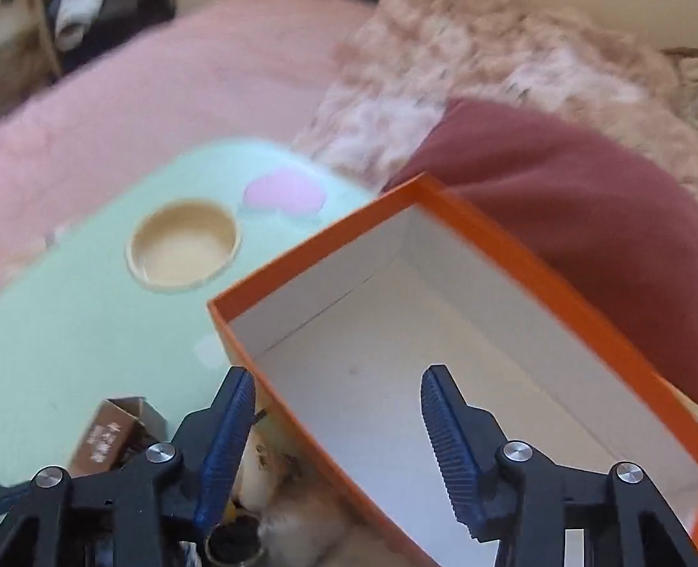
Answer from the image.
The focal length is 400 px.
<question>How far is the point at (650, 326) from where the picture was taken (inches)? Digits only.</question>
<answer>8.5</answer>
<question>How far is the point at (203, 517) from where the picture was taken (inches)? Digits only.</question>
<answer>2.5</answer>
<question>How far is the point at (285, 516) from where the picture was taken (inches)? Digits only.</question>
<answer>5.7</answer>
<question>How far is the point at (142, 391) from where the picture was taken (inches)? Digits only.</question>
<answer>7.5</answer>
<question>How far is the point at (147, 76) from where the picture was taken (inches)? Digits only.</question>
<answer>27.9</answer>
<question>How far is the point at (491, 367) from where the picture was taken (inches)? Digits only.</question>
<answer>8.4</answer>
